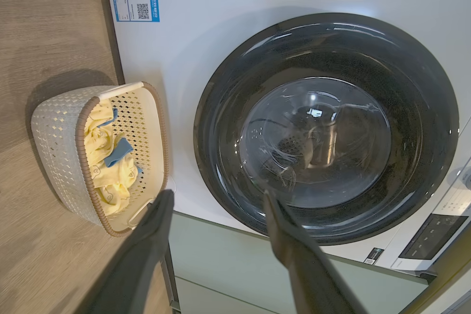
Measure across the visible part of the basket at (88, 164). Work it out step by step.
Actual size ≈ 25.7 cm
Opposite edges: (46, 173), (167, 148)
Size in the image = √((167 − 46)² + (173 − 148)²) = 124 px
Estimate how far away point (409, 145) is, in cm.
41.4
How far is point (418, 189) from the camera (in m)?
0.426
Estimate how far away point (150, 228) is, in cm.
8.4
